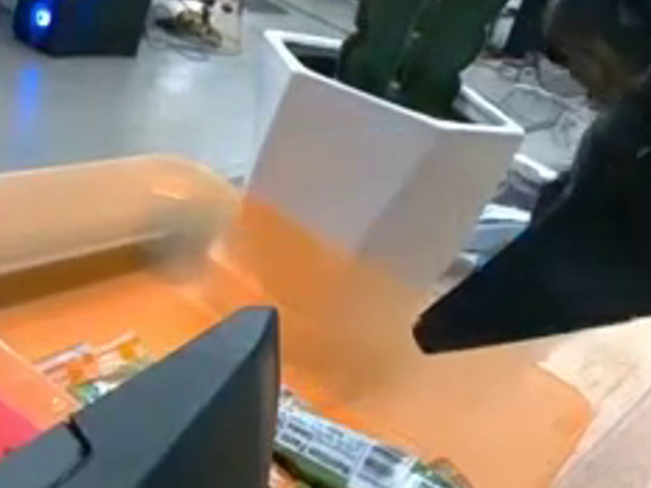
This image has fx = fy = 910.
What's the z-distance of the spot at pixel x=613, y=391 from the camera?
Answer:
0.55 metres
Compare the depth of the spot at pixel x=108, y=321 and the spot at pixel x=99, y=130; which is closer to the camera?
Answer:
the spot at pixel x=108, y=321
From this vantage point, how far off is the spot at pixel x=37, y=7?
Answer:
3.41 metres
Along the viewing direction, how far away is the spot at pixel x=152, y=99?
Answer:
3.30 metres
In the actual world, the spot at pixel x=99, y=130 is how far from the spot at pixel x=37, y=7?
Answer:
0.80 metres
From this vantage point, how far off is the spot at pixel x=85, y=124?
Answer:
2.89 metres
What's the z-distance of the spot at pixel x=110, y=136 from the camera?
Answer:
2.88 metres
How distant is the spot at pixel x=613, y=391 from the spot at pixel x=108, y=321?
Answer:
0.30 metres
